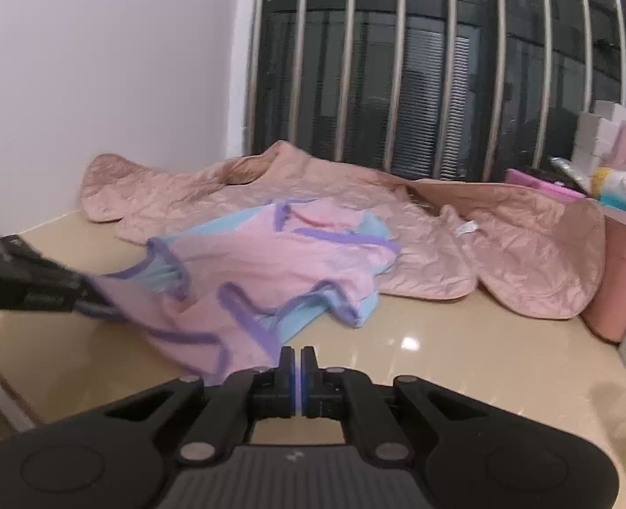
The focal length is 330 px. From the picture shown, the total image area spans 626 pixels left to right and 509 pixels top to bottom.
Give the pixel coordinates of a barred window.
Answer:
(431, 65)

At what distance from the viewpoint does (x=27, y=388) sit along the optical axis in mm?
159

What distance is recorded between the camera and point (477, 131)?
0.805 meters

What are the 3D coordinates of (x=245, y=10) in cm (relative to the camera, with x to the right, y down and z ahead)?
(-21.1, -81.0, 86.0)

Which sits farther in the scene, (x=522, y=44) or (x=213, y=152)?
(x=213, y=152)

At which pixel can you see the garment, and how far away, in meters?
(253,265), 0.346 meters

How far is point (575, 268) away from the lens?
0.355m

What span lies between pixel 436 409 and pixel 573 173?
0.771 m

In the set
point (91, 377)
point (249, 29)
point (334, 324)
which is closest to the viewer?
point (91, 377)

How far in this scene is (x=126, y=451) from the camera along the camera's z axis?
0.047m

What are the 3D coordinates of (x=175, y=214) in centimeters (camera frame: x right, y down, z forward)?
(-21.9, -6.7, 49.7)

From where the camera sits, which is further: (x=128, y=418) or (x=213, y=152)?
(x=213, y=152)

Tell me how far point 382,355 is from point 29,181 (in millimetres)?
625

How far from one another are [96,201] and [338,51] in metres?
0.720

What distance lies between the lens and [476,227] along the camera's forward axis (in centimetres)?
48.3

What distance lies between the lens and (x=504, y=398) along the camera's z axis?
0.690 ft

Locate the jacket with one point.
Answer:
[431, 230]

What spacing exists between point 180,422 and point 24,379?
218mm

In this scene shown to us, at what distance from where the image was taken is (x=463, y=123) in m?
0.812

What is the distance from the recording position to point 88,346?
21.4cm
